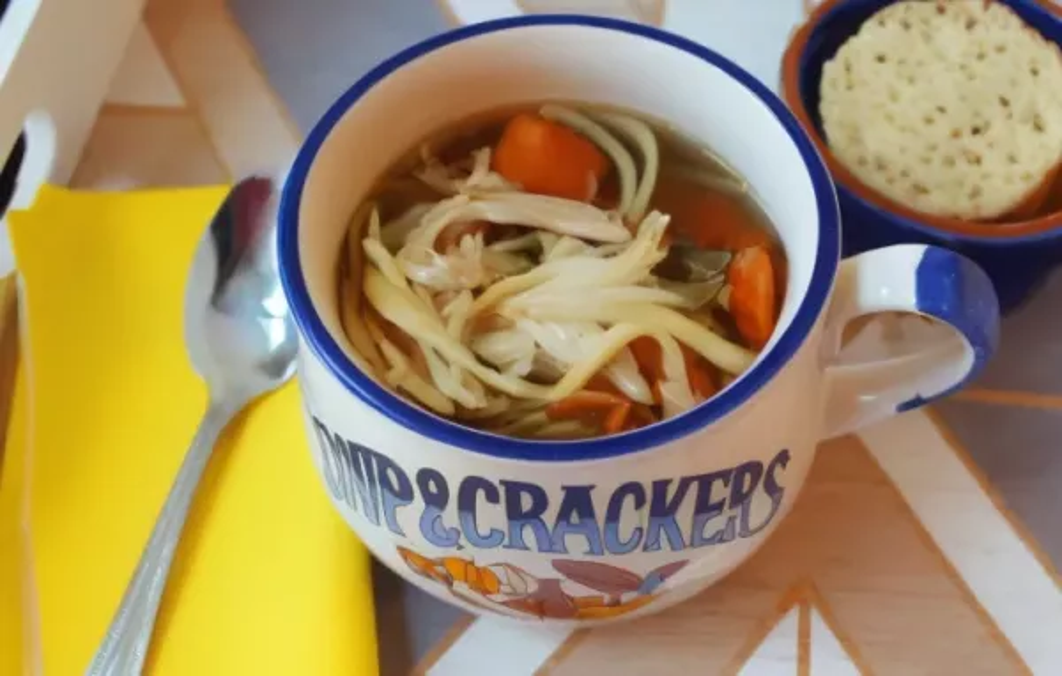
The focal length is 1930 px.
the soup mug @ (x=631, y=478) measured width (inches) = 5
the spoon bowl @ (x=239, y=298) depth (inches) = 18
the carrot slice @ (x=708, y=216) estimated length (inches) = 1
larger camera distance the orange carrot piece @ (x=549, y=158) or the blue rim of mug @ (x=581, y=445) = orange carrot piece
